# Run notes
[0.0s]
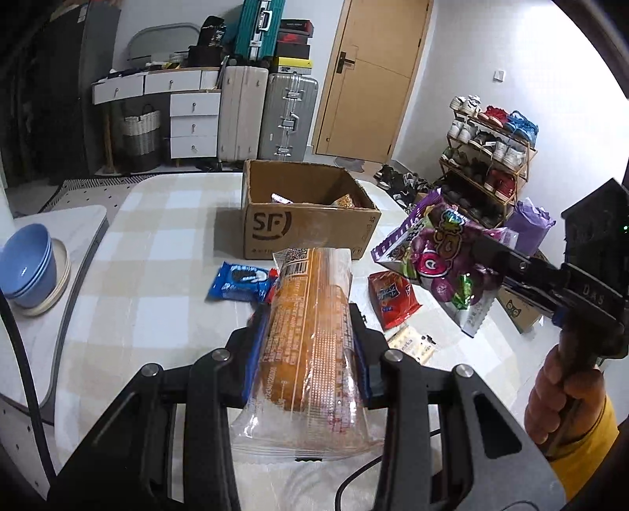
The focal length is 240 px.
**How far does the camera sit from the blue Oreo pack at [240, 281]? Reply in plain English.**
The blue Oreo pack at [240, 281] lies at roughly 34.4 cm from the camera.

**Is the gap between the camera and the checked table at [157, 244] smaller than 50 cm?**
Yes.

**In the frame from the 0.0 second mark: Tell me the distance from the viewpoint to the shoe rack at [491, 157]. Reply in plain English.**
The depth of the shoe rack at [491, 157] is 131.4 cm.

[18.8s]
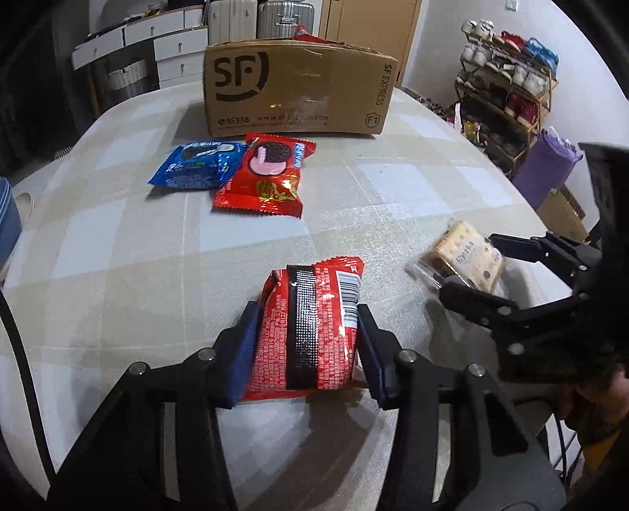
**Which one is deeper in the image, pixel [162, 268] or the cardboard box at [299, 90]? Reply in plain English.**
Seen from the camera, of the cardboard box at [299, 90] and pixel [162, 268] the further one is the cardboard box at [299, 90].

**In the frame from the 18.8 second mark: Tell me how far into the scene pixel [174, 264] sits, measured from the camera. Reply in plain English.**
Measured from the camera, pixel [174, 264] is 15.6 cm away.

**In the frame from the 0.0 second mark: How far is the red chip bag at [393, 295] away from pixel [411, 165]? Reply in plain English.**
The real-world distance between the red chip bag at [393, 295] and pixel [411, 165] is approximately 274.1 cm.

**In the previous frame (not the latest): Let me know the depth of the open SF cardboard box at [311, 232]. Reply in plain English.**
The distance between the lens and the open SF cardboard box at [311, 232] is 40.6 cm.

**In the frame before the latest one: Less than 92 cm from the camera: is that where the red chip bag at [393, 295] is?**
Yes.

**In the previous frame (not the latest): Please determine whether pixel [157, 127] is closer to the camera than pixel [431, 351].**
No.

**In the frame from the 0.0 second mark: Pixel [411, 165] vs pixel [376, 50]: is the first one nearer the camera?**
No.

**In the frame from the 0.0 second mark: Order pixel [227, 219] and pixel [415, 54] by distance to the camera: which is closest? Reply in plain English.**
The nearer to the camera, of pixel [227, 219] and pixel [415, 54], is pixel [227, 219].

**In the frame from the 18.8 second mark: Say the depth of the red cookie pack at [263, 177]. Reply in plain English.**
The camera sees the red cookie pack at [263, 177] at a depth of 18.3 cm.

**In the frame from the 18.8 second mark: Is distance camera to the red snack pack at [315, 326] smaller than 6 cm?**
No.

